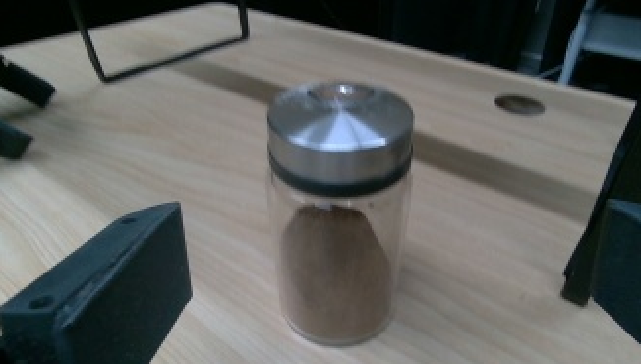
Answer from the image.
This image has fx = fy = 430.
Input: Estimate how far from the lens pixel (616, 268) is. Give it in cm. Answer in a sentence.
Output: The picture puts pixel (616, 268) at a depth of 8.1 cm.
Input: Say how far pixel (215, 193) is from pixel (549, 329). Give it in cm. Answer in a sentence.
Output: As the crow flies, pixel (215, 193) to pixel (549, 329) is 23.1 cm.
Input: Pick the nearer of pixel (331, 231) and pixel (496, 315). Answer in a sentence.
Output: Between pixel (496, 315) and pixel (331, 231), the nearer to the camera turns out to be pixel (331, 231).
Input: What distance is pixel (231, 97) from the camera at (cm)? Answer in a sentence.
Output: The distance from the camera to pixel (231, 97) is 45.2 cm.
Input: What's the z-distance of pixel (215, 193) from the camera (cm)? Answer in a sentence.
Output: The z-distance from the camera to pixel (215, 193) is 31.6 cm.
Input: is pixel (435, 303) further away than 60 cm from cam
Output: Nope
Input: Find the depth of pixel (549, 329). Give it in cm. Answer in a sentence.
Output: Relative to the camera, pixel (549, 329) sits at a depth of 21.4 cm.
